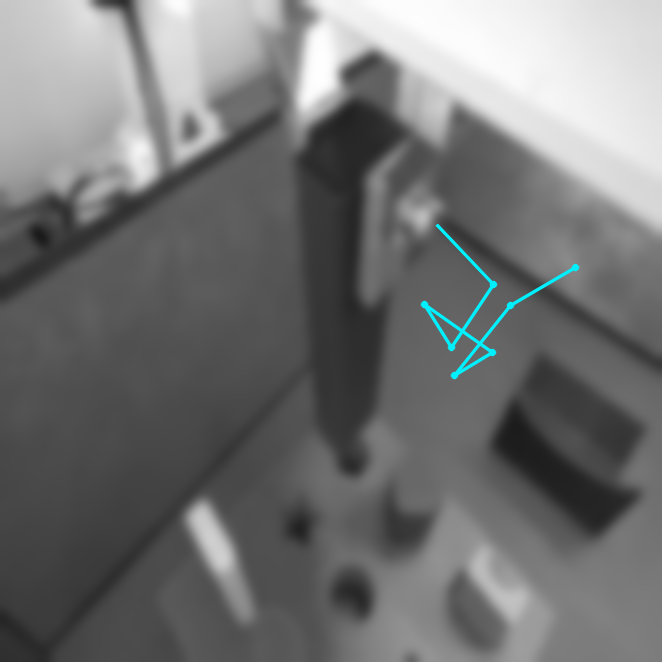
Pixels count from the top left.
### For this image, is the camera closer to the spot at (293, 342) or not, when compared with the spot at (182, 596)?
no

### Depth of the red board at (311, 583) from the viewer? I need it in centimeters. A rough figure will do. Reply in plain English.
The range from the camera to the red board at (311, 583) is 34 cm.

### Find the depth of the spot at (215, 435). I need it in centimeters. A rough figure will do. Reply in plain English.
By my estimate, the spot at (215, 435) is 44 cm from the camera.

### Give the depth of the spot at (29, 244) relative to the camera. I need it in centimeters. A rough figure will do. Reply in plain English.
The spot at (29, 244) sits 75 cm from the camera.

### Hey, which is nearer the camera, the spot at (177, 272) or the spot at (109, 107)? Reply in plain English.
Weighing the spot at (177, 272) against the spot at (109, 107) for camera distance, the nearer is the spot at (177, 272).

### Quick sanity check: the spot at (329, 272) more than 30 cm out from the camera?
no

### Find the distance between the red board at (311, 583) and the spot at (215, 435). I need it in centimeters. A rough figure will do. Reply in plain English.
The Euclidean distance from the red board at (311, 583) to the spot at (215, 435) measures 17 cm.

